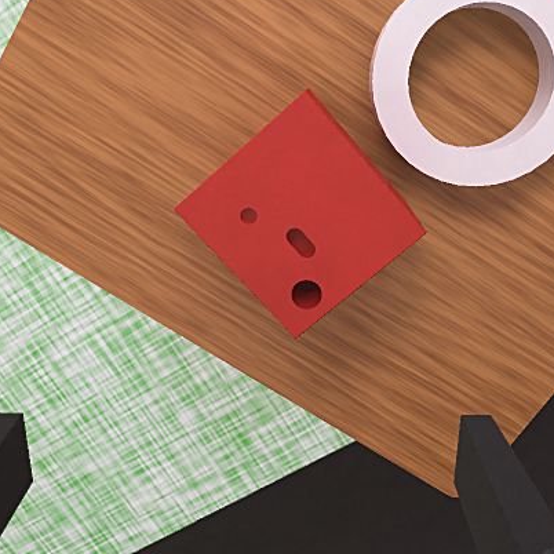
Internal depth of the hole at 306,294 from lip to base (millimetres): 25
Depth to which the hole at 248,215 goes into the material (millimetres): 4
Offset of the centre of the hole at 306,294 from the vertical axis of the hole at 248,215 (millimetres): 47
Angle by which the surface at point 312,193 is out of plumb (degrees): 90
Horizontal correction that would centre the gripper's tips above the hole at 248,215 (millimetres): 22
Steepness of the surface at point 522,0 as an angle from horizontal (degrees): 1
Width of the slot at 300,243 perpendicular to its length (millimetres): 8
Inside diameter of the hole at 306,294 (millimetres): 15
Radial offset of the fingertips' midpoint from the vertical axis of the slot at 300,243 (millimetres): 6
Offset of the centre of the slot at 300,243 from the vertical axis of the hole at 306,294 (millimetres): 26
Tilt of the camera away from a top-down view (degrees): 19
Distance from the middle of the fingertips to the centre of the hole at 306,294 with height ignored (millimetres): 28
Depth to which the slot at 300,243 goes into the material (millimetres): 8
